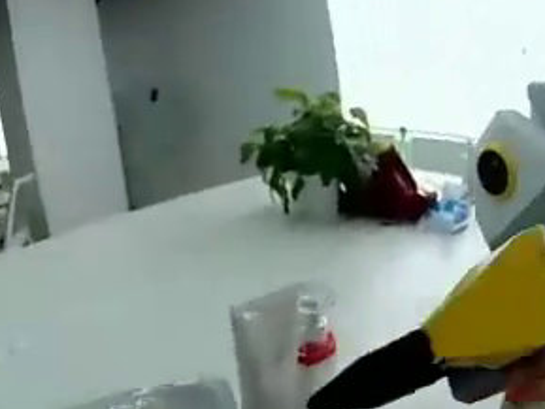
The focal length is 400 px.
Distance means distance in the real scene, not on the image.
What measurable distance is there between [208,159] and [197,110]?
0.423 m

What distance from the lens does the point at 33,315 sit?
598 millimetres

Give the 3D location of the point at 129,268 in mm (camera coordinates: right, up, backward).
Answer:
(-303, -133, -800)

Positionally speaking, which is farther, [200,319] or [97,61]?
[97,61]

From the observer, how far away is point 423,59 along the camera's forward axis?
7.117 feet

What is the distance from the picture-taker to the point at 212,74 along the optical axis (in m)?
3.048

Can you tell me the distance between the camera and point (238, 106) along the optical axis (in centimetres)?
299.2

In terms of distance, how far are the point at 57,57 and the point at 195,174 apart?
1503 millimetres

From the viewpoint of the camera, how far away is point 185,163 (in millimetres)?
3431

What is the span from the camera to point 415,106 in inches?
89.83

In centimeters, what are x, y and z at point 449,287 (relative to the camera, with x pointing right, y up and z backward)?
(33.5, -12.9, -67.8)

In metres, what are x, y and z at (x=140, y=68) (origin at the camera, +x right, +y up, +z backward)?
(-1.134, 1.316, -3.469)

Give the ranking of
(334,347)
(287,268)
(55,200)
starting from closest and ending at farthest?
(334,347) → (287,268) → (55,200)

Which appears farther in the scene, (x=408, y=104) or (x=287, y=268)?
(x=408, y=104)

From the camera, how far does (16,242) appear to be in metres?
1.662

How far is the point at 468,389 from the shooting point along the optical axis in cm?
17.4

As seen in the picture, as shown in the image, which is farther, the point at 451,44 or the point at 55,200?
the point at 55,200

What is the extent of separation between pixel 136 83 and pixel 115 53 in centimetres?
46.4

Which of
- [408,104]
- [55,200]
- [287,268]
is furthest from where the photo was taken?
[55,200]

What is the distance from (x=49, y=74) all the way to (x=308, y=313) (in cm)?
291.5

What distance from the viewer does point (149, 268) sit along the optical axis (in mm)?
796

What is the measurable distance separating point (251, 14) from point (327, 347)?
9.397 ft

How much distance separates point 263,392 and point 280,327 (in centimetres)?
4.8
